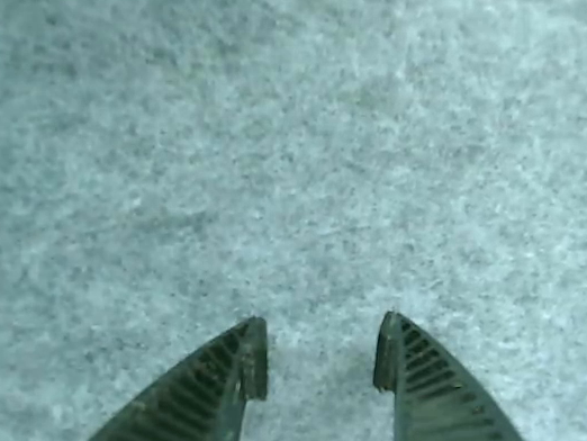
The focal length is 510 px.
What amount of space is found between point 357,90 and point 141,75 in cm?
5.3

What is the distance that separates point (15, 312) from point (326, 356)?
0.077m

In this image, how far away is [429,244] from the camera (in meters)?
0.132

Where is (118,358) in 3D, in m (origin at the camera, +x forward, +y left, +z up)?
(0.125, 0.043, -0.034)

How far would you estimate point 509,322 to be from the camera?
0.134 metres

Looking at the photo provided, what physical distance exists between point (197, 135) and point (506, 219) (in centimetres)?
8.3

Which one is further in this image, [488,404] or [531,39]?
[531,39]

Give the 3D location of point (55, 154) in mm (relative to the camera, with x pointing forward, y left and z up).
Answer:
(124, 57, 16)

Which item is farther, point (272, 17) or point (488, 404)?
point (272, 17)

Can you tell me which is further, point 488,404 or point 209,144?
point 209,144

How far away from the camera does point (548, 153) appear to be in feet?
0.442

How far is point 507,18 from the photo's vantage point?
134 millimetres

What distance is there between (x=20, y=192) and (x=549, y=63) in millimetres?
138

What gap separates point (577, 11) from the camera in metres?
0.135

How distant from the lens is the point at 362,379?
13.1 centimetres

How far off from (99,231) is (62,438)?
2.02 inches

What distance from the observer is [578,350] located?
13.6cm

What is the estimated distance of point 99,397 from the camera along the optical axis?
125 millimetres

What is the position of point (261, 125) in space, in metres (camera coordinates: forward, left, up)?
(0.128, 0.008, 0.024)

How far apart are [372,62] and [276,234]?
51 millimetres

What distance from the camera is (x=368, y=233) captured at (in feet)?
0.429
